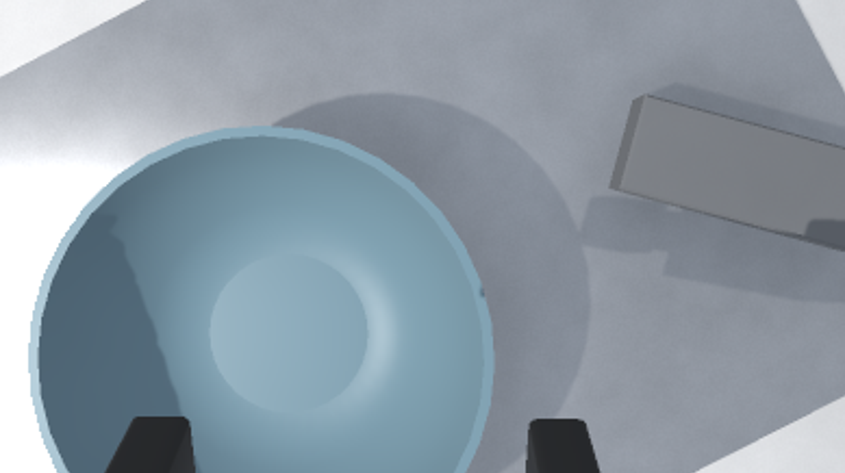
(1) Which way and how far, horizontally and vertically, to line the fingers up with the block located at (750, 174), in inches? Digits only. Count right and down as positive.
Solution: [4.6, -0.3]
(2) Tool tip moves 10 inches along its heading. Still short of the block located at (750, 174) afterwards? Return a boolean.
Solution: false
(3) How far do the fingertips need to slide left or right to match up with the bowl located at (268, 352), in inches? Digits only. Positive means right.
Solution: -1.6
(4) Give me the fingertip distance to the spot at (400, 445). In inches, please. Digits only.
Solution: 4.7
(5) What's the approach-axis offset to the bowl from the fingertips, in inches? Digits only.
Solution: 4.7
